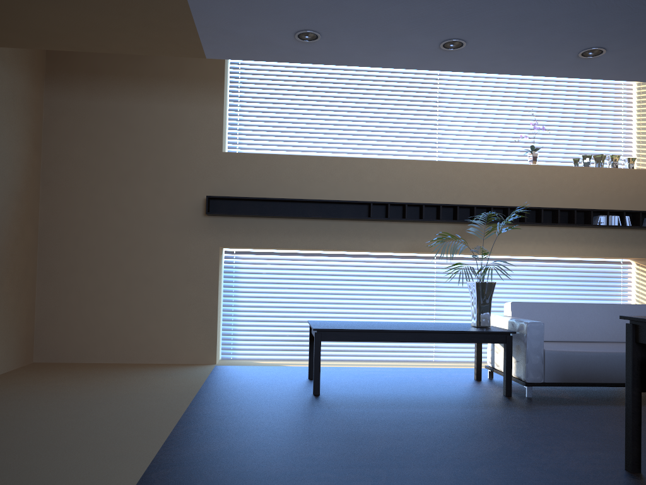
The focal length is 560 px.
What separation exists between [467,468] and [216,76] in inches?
210

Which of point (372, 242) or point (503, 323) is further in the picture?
point (372, 242)

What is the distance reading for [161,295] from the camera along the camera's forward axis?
21.7 ft

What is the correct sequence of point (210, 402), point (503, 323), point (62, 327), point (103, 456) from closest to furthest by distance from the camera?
1. point (103, 456)
2. point (210, 402)
3. point (503, 323)
4. point (62, 327)

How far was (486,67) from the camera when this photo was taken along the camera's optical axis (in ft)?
16.8

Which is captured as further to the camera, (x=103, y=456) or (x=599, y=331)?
(x=599, y=331)

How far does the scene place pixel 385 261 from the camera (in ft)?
23.6

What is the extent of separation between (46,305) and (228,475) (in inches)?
176

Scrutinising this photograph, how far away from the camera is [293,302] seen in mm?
7084

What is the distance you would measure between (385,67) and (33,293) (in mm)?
4637

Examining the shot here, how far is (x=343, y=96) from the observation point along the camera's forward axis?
7.22 m

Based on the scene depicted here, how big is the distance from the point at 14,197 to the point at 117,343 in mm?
1950

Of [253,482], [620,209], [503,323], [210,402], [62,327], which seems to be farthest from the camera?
[620,209]

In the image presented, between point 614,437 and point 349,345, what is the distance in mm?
3634

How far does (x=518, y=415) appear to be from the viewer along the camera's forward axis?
4477 millimetres

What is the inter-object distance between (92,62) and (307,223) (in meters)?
3.18

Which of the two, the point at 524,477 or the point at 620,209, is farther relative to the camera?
the point at 620,209

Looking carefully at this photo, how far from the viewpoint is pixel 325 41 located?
464cm

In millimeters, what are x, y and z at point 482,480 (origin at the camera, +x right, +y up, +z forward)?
(859, -1205, 3017)

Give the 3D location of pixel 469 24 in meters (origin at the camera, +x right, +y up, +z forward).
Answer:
(1.12, 1.78, 4.27)

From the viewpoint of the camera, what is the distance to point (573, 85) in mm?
7492

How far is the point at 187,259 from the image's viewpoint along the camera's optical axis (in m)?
6.65

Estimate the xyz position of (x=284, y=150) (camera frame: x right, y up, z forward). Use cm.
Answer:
(-49, 136, 713)
